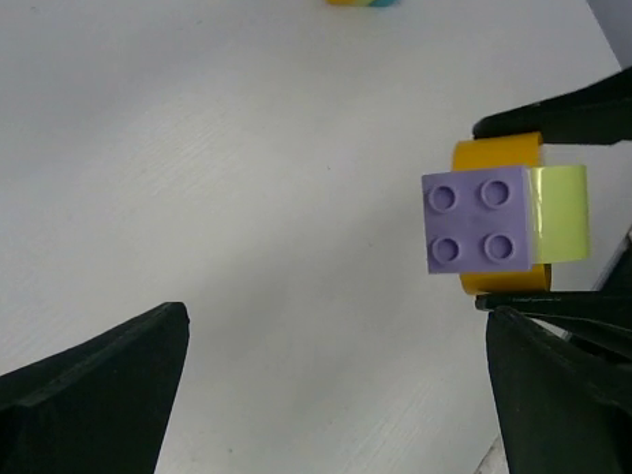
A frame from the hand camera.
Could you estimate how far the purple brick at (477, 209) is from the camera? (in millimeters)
It's roughly 157 mm from the lens.
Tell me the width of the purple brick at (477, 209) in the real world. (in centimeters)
3.1 cm, roughly.
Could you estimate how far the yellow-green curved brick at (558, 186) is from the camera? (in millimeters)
The yellow-green curved brick at (558, 186) sits about 171 mm away.
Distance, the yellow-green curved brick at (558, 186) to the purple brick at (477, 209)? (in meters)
The distance is about 0.034 m.
